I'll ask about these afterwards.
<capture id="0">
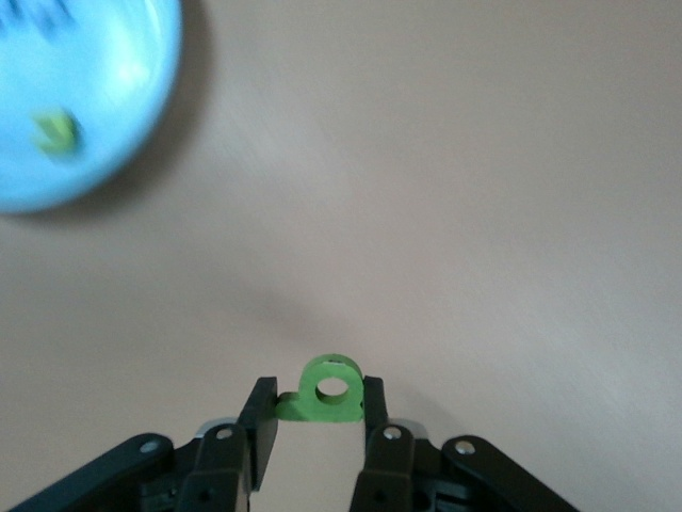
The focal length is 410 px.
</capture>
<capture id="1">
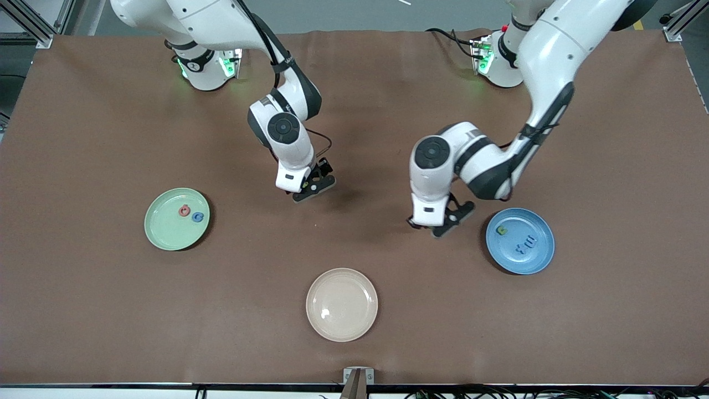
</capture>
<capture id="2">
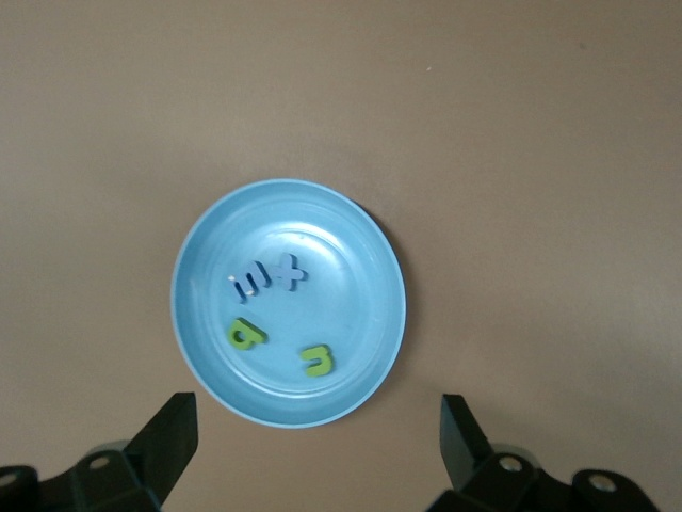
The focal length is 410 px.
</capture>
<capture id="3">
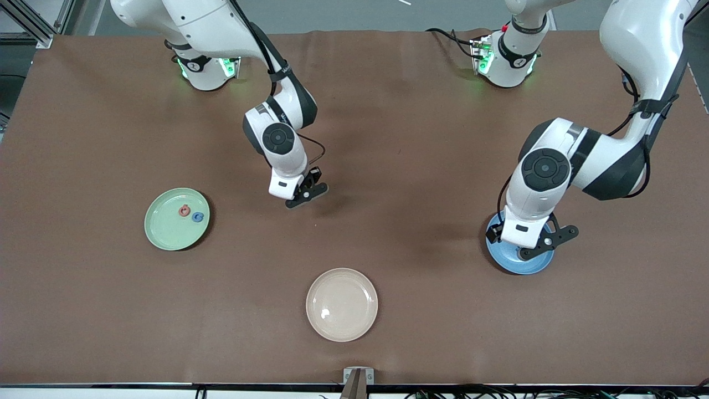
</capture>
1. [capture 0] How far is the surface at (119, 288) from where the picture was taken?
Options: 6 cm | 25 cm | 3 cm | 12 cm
25 cm
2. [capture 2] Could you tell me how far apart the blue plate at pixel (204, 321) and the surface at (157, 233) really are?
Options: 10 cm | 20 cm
10 cm
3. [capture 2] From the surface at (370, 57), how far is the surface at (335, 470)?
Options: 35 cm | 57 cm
35 cm
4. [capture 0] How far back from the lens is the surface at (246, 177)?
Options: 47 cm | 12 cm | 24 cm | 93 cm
24 cm
